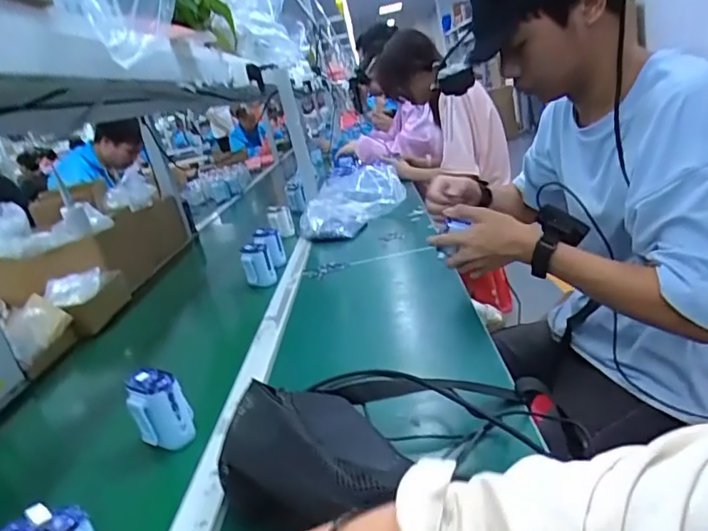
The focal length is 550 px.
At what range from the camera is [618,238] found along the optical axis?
0.789 metres

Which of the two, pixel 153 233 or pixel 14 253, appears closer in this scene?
pixel 14 253

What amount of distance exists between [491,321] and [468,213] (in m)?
1.122

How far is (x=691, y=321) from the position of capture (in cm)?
66.5

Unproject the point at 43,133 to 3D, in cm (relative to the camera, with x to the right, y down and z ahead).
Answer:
(-64.8, -27.5, 114.6)

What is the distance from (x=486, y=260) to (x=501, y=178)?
3.460ft

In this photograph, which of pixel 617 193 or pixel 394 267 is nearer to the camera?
pixel 617 193

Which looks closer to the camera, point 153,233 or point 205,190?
point 153,233

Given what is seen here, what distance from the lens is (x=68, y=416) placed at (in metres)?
0.983

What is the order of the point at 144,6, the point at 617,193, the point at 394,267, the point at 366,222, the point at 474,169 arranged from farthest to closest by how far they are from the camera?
the point at 474,169, the point at 366,222, the point at 394,267, the point at 617,193, the point at 144,6

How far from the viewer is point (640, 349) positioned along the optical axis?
800 mm

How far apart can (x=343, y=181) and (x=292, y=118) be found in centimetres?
34.7

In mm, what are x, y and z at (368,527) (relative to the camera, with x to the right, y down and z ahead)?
(8, 147, 308)

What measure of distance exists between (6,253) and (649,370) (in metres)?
1.263

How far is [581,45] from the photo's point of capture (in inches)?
28.00

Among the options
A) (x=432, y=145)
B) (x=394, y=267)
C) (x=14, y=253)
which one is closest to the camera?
(x=394, y=267)

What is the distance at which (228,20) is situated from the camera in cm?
112.1

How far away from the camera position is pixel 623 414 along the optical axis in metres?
0.777

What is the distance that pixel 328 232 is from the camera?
1.393 meters

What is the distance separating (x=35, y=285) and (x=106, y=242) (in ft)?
0.667

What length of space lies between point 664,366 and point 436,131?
1539mm

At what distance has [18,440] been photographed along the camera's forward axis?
2.765 ft

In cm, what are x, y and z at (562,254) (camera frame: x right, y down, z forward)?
(27.5, -1.5, 72.6)
